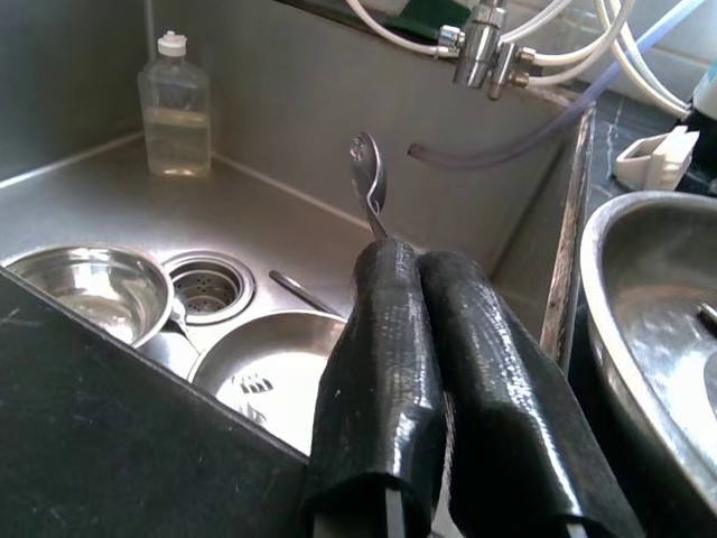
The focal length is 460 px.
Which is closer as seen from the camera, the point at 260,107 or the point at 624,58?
the point at 624,58

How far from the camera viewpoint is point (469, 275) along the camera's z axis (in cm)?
8.2

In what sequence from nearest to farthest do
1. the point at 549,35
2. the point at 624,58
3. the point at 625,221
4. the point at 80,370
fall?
the point at 80,370, the point at 625,221, the point at 624,58, the point at 549,35

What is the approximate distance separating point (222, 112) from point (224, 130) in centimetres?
2.4

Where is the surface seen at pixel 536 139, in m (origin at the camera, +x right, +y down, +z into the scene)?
(0.172, -0.119, 0.433)

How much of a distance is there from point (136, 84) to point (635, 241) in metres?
0.628

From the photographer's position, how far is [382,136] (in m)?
0.512

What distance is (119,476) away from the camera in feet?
0.243

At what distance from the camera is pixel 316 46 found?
1.615 ft

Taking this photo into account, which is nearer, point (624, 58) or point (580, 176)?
point (580, 176)

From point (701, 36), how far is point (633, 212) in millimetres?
329

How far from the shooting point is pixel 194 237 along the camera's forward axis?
0.518 m

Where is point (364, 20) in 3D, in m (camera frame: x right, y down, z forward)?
(0.005, -0.240, 0.443)

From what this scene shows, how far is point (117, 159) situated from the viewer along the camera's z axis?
587 mm

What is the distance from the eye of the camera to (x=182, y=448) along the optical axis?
0.077 metres

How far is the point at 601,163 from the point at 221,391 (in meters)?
0.328

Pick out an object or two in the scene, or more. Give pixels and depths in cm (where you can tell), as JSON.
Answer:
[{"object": "spoon", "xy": [370, 178]}, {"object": "bowls", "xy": [84, 287], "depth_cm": 41.2}]

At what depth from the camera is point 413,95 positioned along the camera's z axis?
1.551 ft
